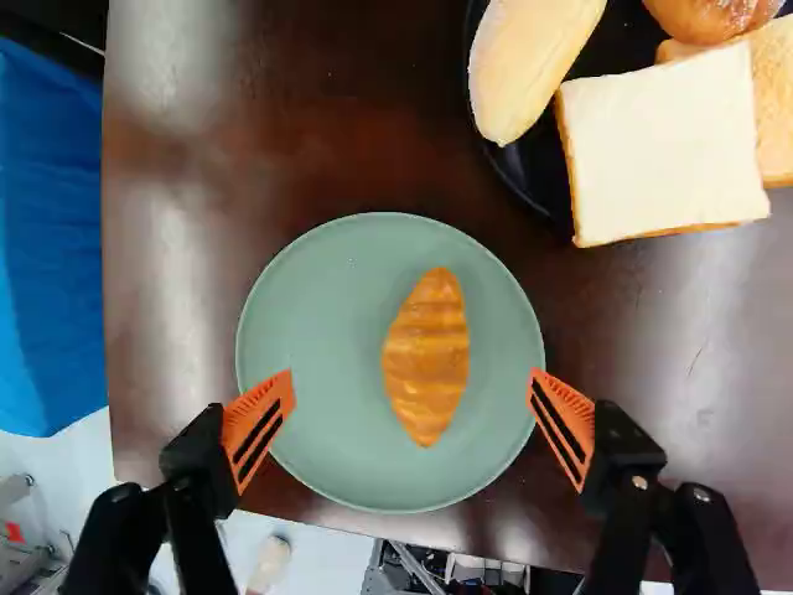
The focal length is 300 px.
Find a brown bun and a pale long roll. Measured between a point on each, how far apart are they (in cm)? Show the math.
Brown bun: pixel (713, 16), depth ≈ 15.6 cm
Pale long roll: pixel (527, 61), depth ≈ 16.9 cm
Offset across the image ≈ 10.9 cm
Depth offset = 16.9 - 15.6 = 1.3 cm
Distance = sqrt(offset across the image^2 + depth offset^2) = sqrt(10.9^2 + 1.3^2) = 11.0 cm
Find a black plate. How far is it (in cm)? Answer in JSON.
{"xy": [529, 160], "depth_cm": 22.1}
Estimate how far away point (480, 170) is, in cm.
23.3
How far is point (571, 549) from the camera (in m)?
0.273
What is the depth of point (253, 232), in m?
0.257
